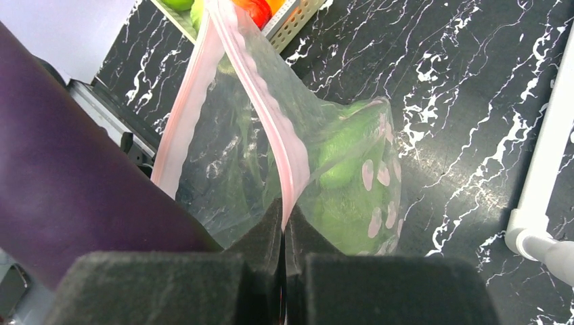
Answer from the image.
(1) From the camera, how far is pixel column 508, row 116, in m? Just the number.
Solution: 0.362
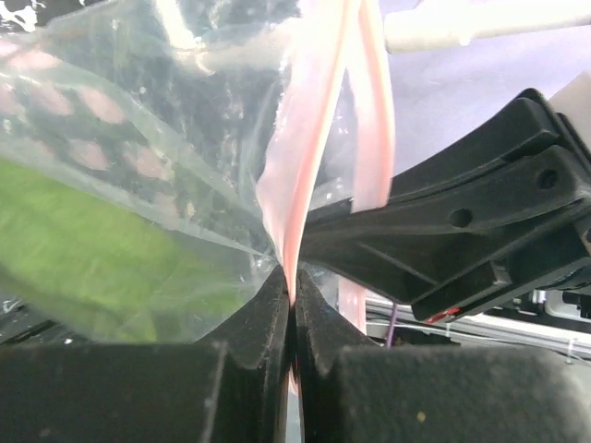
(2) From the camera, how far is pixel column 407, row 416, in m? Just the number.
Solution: 0.029
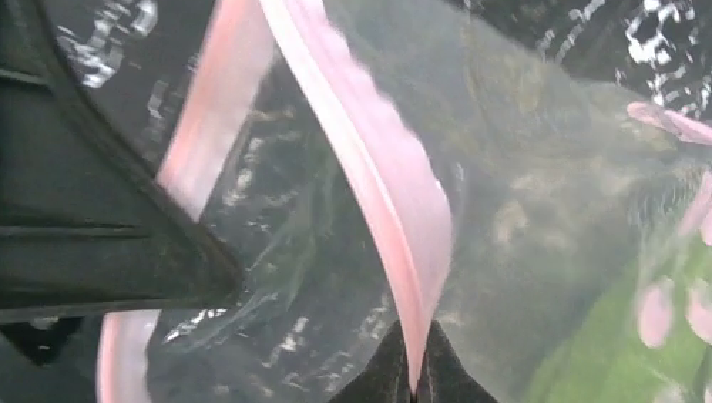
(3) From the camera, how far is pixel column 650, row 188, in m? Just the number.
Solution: 0.367
